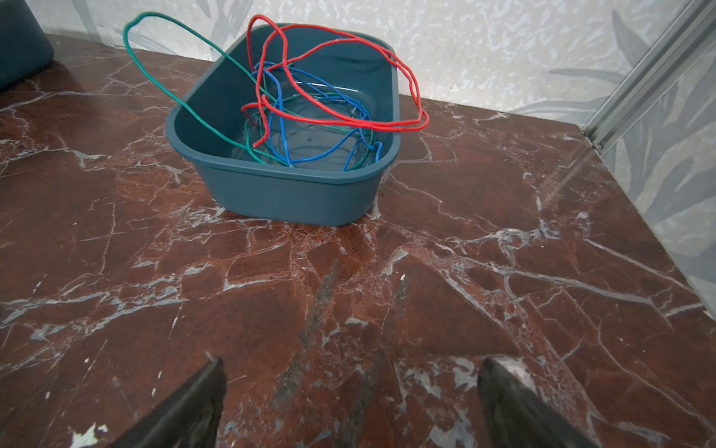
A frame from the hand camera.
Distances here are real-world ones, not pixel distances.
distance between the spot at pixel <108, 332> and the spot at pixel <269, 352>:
9.8 centimeters
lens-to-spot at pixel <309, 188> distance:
17.2 centimeters
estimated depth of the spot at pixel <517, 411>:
7.2 centimeters
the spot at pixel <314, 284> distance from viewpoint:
18.4 centimeters
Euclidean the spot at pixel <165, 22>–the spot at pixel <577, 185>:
59.4 centimeters
